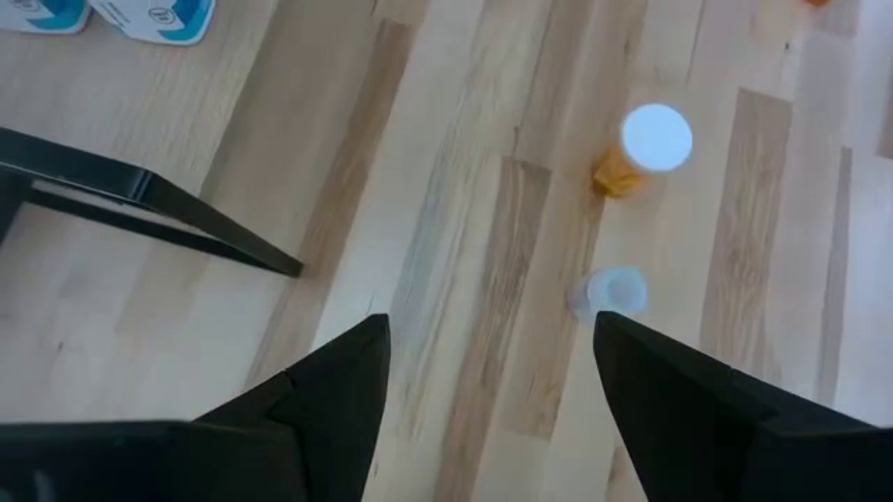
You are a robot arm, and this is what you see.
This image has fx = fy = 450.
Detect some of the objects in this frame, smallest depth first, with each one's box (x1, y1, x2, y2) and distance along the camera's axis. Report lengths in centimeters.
black metal frame: [0, 128, 303, 277], 14.3 cm
small translucent white cup: [568, 266, 647, 324], 27.0 cm
orange pill bottle: [592, 103, 693, 198], 28.1 cm

